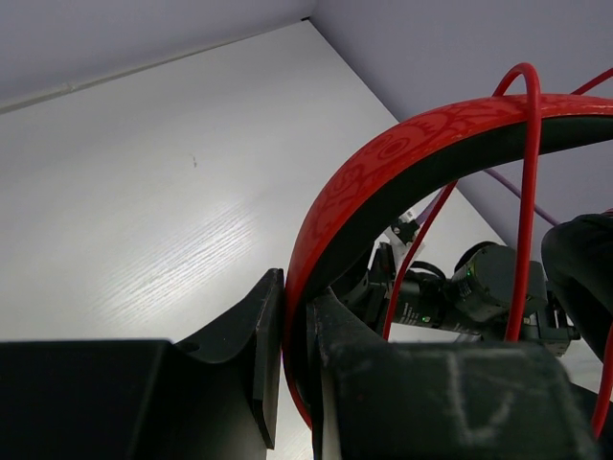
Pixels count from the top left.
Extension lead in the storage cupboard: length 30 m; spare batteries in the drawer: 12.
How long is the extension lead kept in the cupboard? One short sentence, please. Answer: The extension lead is 30 m long.
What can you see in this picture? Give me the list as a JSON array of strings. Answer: ["black gripper fingers", "glossy red curved band with black lining", "red cords", "purple cord", "black robot arm", "white tabletop", "grey walls"]
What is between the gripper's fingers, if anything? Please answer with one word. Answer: Band
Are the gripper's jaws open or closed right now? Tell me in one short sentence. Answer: The jaws are nearly closed, with only a narrow gap between them.
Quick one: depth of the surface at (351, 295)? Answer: It's about 36.4 centimetres away.
